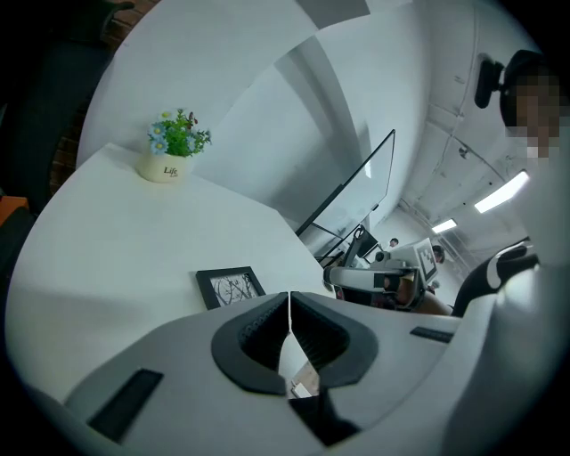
Going straight from the surface at 171,189 to the surface at 345,162 covers 50 in.
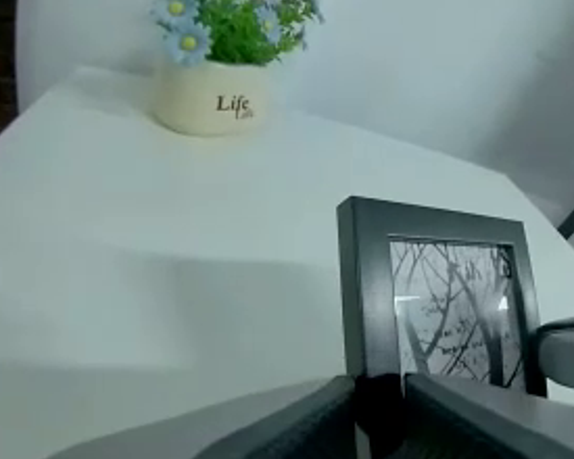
Going straight from the surface at 249,21 to the surface at 101,138 covers 7 in.
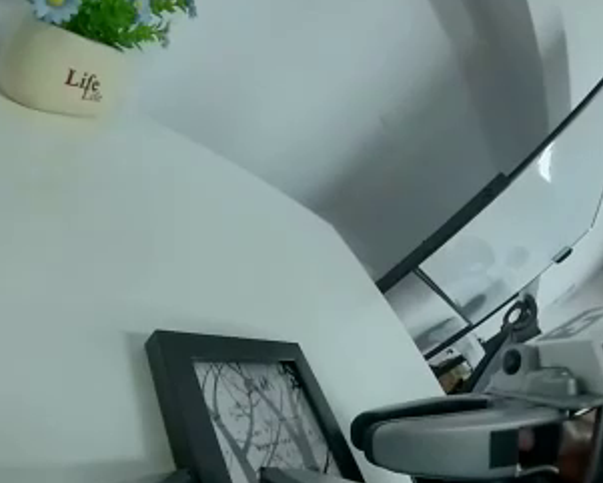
Going straight from the surface at 399,295 to the surface at 397,339 covers 49 in.
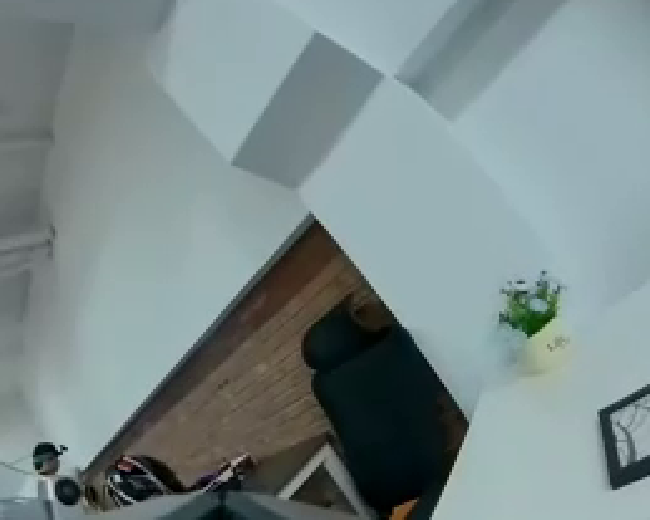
Going straight from the surface at 181,43 to the surface at 380,458 covers 56 in.
